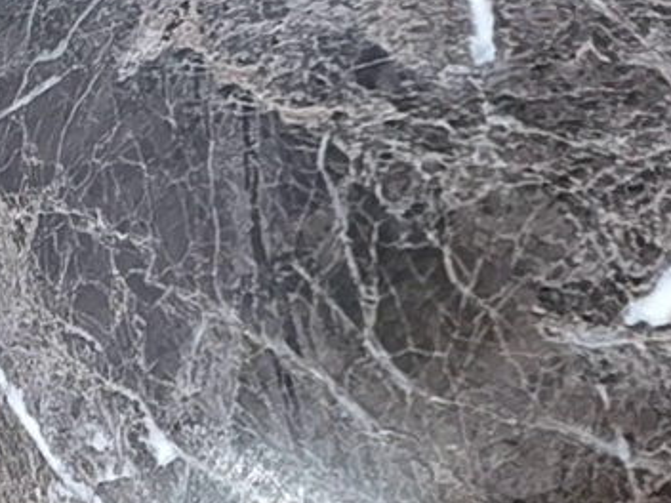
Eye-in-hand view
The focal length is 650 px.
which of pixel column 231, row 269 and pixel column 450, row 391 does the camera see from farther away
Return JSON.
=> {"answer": "pixel column 231, row 269"}
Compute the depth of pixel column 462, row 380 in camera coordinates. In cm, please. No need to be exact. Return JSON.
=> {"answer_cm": 11}
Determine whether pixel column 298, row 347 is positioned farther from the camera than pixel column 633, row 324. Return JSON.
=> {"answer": true}
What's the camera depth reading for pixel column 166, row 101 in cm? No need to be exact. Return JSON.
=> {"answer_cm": 15}
